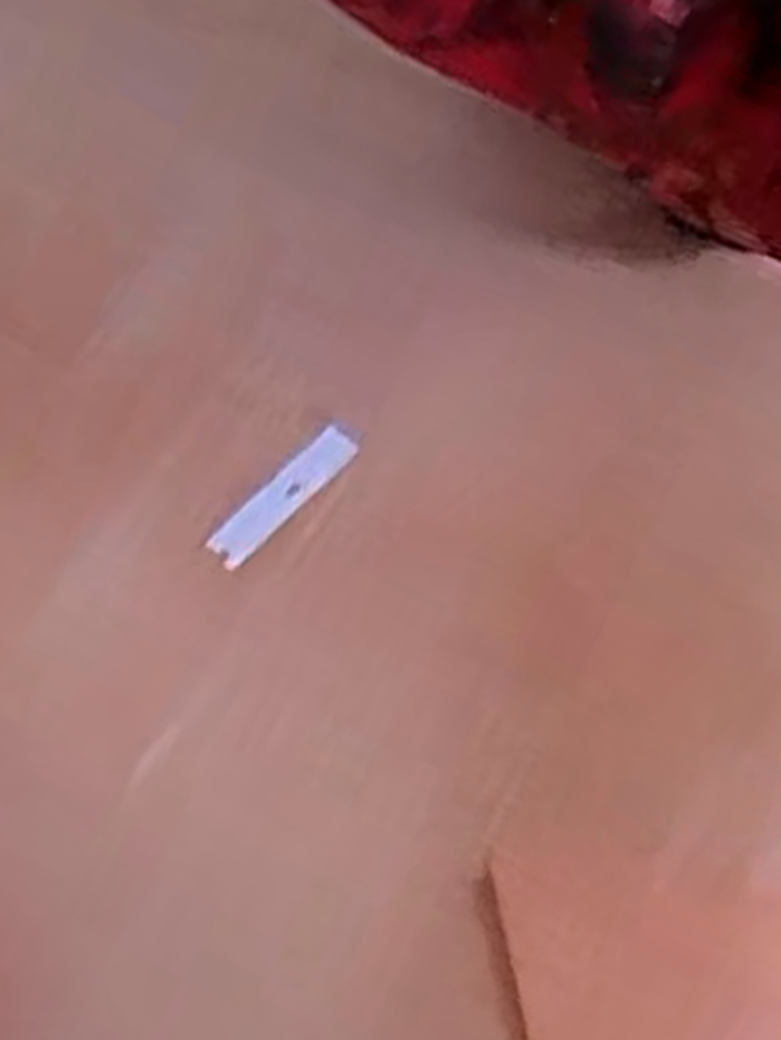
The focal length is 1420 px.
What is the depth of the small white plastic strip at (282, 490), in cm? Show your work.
Edge pixels: (216, 559), (349, 432)
True span ≈ 5.8 cm
Span in pixels = sqrt((349 - 216)^2 + (559 - 432)^2) = 184 px
Depth = focal length * true span / span in pixels = 1420 * 5.8 / 184 = 44.8 cm
